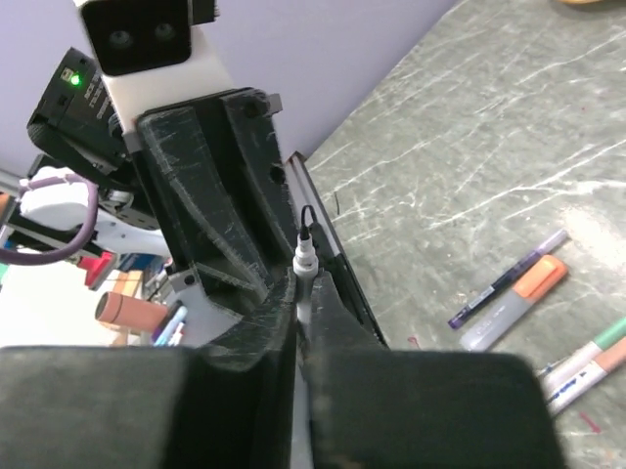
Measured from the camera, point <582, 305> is 326 mm away.
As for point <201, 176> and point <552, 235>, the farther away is point <552, 235>.
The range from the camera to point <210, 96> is 184 mm.
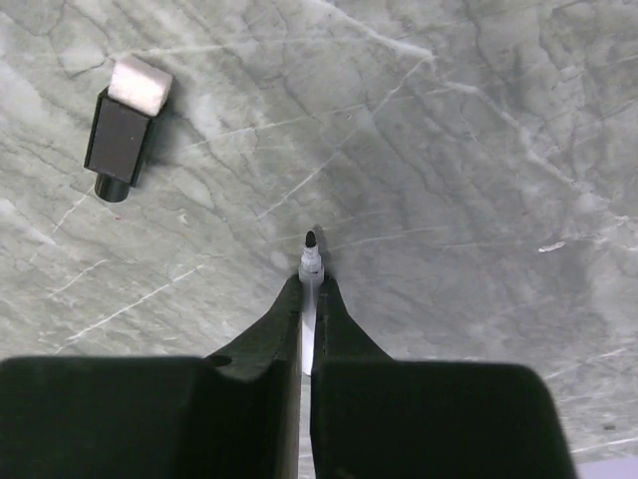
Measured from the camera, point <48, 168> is 114 mm away.
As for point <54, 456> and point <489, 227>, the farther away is point <489, 227>.
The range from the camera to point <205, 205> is 123 mm.
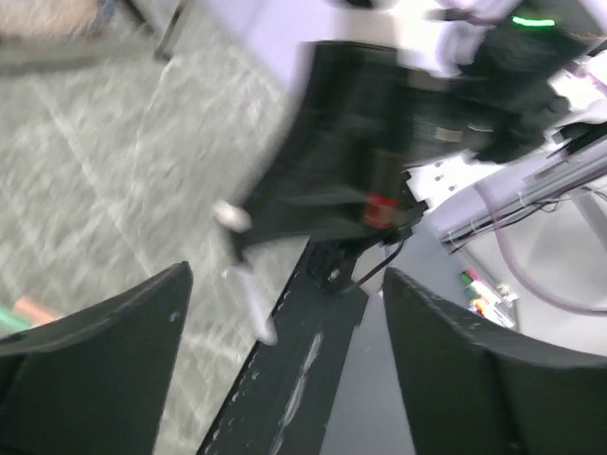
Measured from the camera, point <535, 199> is 708 mm away.
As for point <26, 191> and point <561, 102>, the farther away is point <26, 191>.
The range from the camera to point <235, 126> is 574 mm.
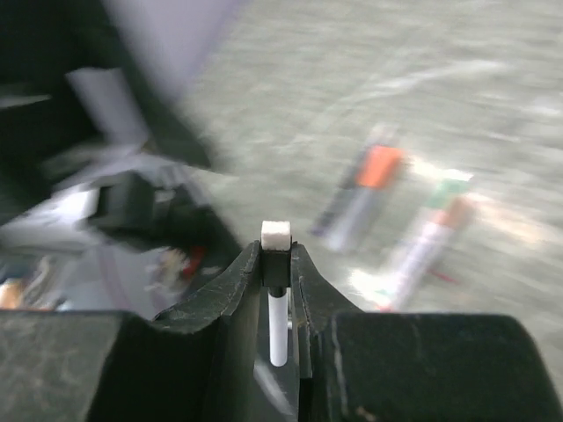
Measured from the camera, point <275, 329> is 184 mm away.
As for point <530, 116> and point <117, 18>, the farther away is point <530, 116>.
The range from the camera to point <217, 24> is 639 mm.
